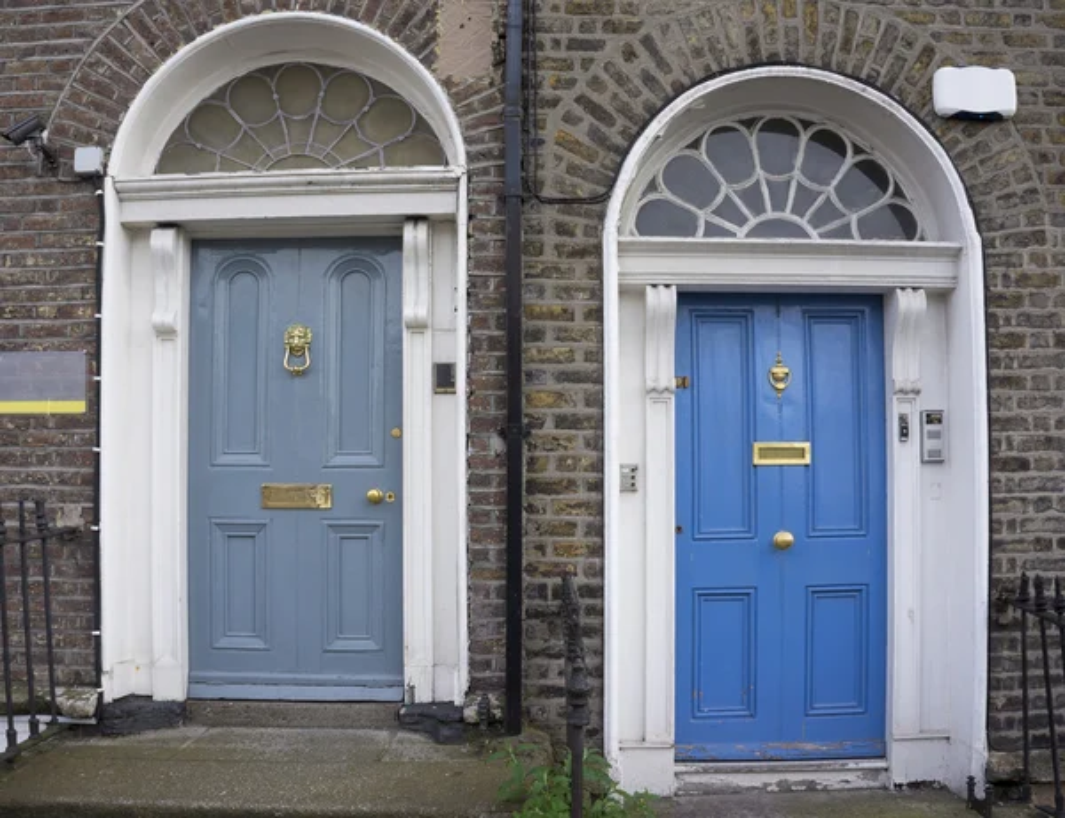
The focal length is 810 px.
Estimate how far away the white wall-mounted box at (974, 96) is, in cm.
368.6
